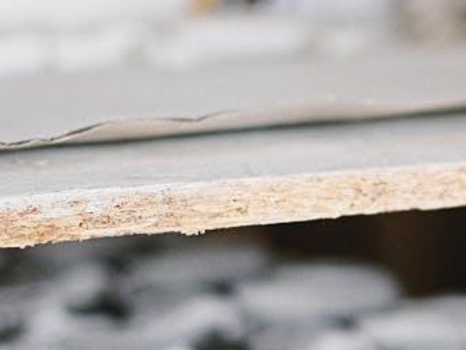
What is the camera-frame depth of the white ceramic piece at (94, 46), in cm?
190.2
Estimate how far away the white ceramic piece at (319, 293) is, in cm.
168.3
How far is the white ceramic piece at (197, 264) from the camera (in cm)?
181.2
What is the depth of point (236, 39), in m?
1.988
